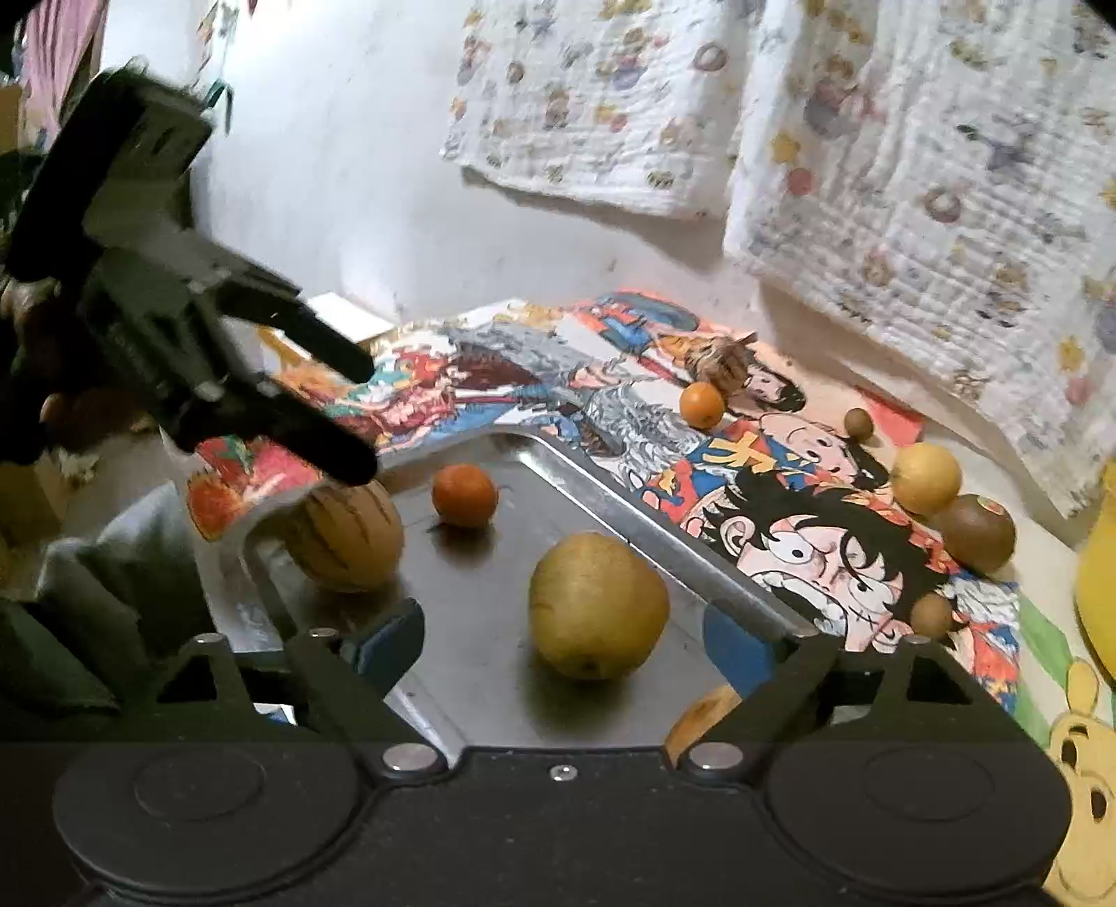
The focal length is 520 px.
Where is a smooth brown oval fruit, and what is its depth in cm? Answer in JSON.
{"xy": [598, 612], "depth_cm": 17.9}
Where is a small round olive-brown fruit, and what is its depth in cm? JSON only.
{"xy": [932, 615], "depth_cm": 23.1}
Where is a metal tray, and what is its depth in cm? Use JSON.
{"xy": [478, 684], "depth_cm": 20.0}
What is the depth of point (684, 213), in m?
0.48
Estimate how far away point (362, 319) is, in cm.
107.0
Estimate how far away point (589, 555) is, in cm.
19.8
